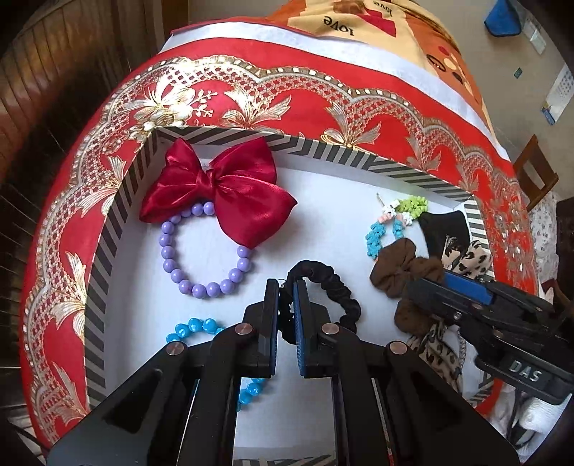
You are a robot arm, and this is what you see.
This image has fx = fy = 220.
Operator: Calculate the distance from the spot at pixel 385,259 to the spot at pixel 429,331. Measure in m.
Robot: I get 0.071 m.
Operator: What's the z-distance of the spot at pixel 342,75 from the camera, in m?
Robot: It's roughly 0.215 m from the lens.
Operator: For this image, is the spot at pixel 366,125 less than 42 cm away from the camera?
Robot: yes
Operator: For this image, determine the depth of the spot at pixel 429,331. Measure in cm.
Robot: It's 13.2 cm away.
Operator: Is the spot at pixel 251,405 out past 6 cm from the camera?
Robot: yes
